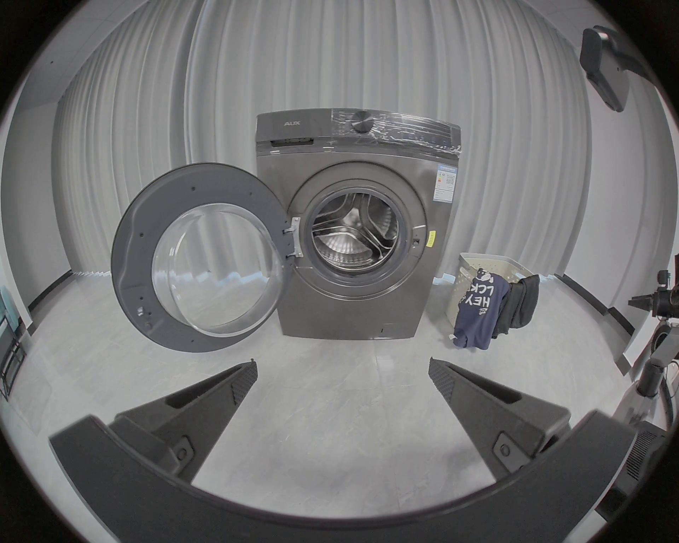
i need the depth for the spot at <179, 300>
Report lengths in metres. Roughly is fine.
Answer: 0.31 metres.
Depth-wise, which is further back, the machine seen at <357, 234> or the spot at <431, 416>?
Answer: The machine seen at <357, 234>.
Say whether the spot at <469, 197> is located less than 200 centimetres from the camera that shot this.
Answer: Yes.
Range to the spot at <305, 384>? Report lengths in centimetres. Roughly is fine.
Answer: 60 centimetres.
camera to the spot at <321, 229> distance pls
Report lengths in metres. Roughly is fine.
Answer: 0.85 metres.
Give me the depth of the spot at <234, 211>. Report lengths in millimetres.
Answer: 360 millimetres.
